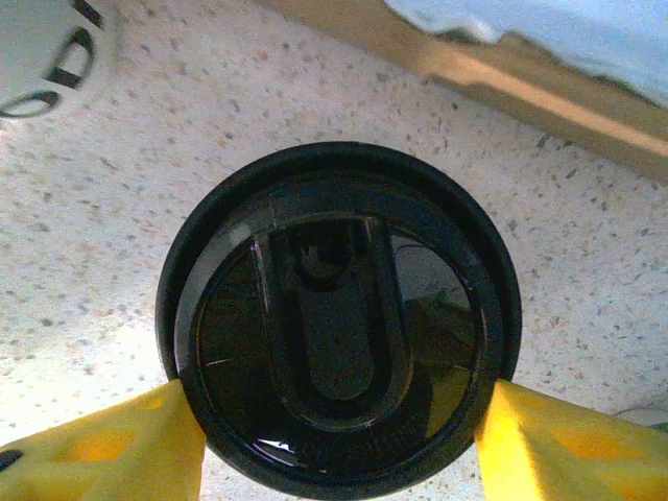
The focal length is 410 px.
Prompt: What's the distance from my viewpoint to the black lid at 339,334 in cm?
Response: 8.3 centimeters

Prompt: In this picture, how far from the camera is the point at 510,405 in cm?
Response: 7.8 centimeters

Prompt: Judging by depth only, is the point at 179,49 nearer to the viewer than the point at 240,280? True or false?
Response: false

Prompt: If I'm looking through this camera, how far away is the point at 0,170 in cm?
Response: 14.7 centimeters

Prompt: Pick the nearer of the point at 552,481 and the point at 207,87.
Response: the point at 552,481

